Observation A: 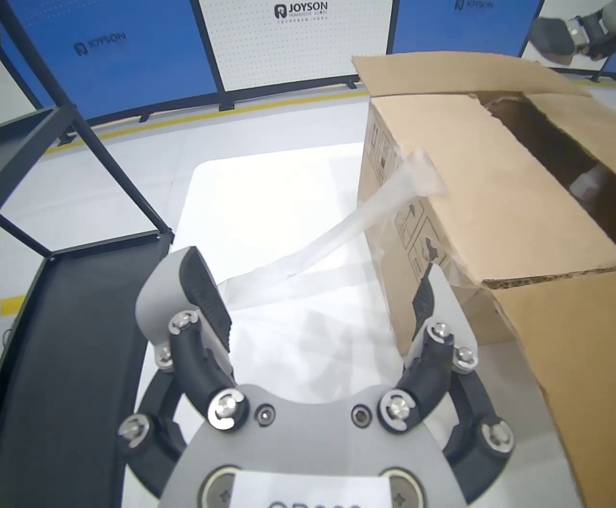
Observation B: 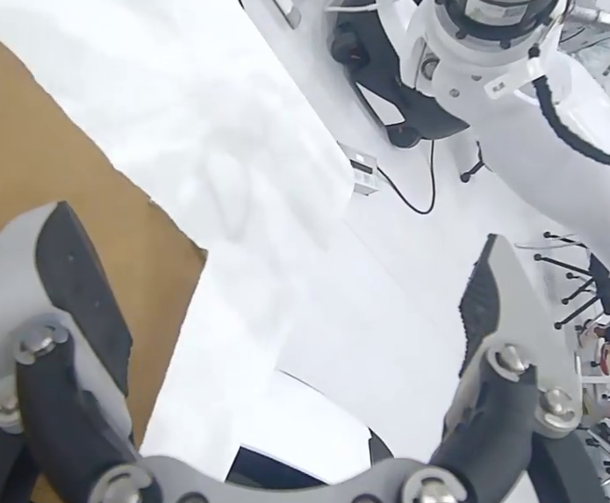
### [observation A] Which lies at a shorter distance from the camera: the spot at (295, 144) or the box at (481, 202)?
Pretty sure it's the box at (481, 202).

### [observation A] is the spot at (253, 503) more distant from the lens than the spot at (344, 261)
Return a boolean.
False

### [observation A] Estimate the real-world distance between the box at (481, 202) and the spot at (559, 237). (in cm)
Around 5.3 centimetres.

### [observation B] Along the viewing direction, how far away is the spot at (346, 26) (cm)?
That's 151.4 centimetres.

